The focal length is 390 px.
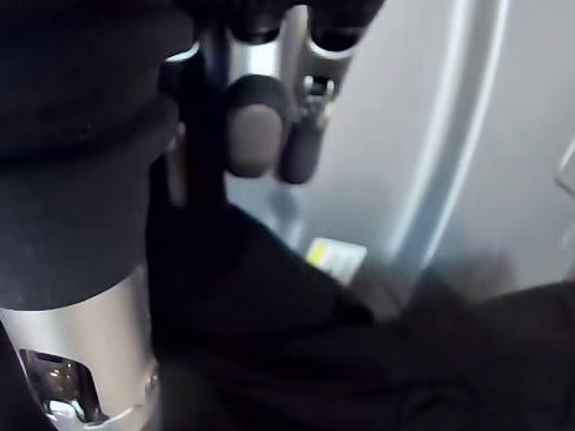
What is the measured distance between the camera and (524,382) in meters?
0.20

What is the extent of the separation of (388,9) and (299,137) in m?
0.06

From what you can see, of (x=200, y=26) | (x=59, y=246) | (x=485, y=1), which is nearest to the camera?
(x=59, y=246)

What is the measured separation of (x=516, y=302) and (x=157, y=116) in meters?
0.21

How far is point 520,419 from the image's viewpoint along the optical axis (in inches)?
7.48

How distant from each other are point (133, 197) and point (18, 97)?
0.02 m

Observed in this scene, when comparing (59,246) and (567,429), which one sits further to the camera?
(567,429)

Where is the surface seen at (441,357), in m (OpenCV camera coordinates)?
(0.069, 0.065, 0.194)

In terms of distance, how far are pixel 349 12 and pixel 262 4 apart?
0.02 meters

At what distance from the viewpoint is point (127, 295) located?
7.2cm

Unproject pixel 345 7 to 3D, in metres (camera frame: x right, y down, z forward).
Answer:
(0.012, -0.045, 0.085)

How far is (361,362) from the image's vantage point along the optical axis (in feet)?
0.59

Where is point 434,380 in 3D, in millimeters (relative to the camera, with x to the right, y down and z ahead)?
(66, 75, 192)

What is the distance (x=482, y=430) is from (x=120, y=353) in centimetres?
17.6

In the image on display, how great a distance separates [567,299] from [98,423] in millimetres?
210

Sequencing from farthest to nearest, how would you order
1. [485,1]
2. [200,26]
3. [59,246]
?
[485,1]
[200,26]
[59,246]

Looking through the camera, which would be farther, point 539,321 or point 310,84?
point 539,321

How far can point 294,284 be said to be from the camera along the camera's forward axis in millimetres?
166

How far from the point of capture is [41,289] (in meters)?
0.06

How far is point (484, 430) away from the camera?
0.19 m

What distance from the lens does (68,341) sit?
6.8cm

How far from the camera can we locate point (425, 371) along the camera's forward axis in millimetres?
190

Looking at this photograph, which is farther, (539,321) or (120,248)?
(539,321)
